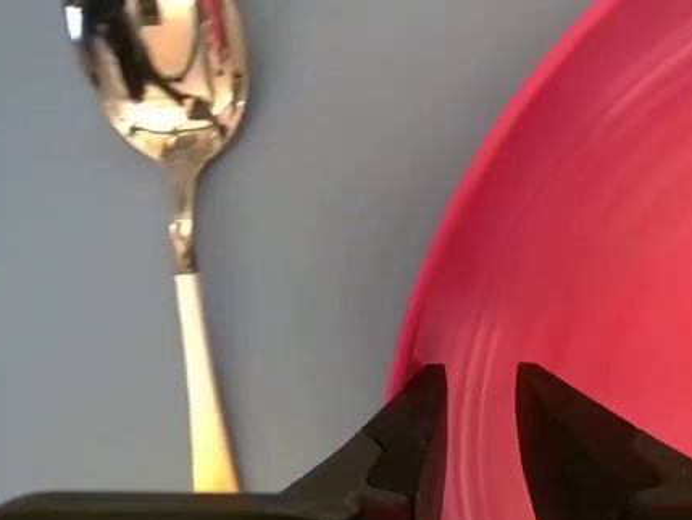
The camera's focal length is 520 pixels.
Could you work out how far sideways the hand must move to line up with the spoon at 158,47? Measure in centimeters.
Left 6.9 cm

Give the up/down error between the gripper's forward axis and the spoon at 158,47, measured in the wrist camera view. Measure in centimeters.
Up 6.8 cm

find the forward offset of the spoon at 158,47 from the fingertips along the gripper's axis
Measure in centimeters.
About 3.0 cm

